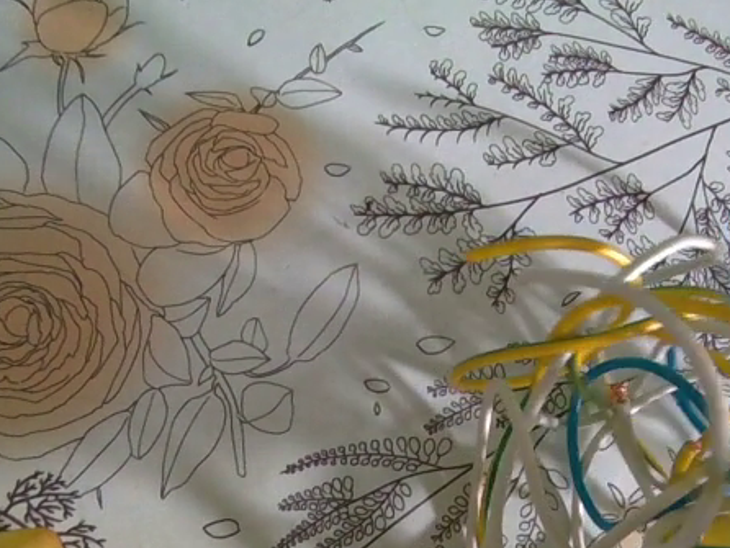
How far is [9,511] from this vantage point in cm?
9.3

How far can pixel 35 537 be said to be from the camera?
0.085 metres

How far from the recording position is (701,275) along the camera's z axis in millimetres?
131

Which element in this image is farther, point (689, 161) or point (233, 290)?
point (689, 161)

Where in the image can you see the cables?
(626, 450)

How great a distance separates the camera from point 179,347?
0.345 ft

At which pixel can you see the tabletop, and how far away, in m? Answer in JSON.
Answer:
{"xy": [166, 468], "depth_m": 0.099}

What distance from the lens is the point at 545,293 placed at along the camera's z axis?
4.79 inches

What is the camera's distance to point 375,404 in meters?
0.109

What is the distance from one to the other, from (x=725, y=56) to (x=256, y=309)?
121 mm

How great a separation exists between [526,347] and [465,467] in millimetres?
25

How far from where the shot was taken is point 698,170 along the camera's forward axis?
0.137 meters

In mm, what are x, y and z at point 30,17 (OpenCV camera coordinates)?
(-59, -45, 115)

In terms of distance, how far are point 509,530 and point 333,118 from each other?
8.1cm

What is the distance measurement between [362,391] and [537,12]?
0.294 ft

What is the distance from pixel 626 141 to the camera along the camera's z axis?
0.135 m

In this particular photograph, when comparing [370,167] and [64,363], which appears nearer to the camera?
[64,363]

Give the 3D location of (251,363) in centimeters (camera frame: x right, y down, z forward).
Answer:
(-1.9, 1.5, 10.7)
